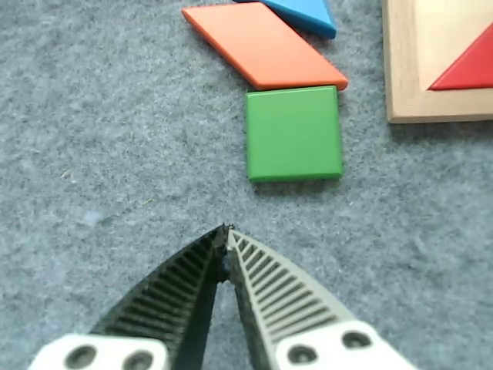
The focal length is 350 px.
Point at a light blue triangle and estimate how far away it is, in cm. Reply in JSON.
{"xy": [310, 15], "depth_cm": 13.5}
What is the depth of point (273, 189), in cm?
13.9
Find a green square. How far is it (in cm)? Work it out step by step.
Location: (293, 130)
Endpoints: (247, 136), (339, 131)
Span in pixels = √((339 − 247)² + (136 − 131)²) = 92 px
Actual span ≈ 3.4 cm
Depth = focal length × actual span ÷ span in pixels = 350 × 3.4 ÷ 92 = 12.9 cm
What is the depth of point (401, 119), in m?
0.13
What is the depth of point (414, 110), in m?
0.13
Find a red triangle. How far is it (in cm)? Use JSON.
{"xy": [471, 72], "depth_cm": 12.4}
